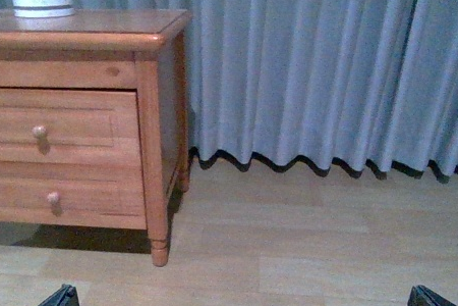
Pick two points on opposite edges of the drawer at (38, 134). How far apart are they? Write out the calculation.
Real span ≈ 13.4 cm
Opposite edges: (38, 161), (40, 90)
Apparent span = √((40 - 38)² + (161 - 90)²) = 71 px
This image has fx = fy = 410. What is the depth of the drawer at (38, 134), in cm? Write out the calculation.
Depth = focal length × real span / apparent span = 410 × 13.4 / 71 = 77.4 cm
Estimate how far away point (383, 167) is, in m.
1.118
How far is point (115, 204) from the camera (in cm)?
79.5
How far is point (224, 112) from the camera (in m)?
1.085
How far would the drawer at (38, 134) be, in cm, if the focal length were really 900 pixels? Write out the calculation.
Depth = focal length × real span / apparent span = 900 × 13.4 / 71 = 169.9 cm
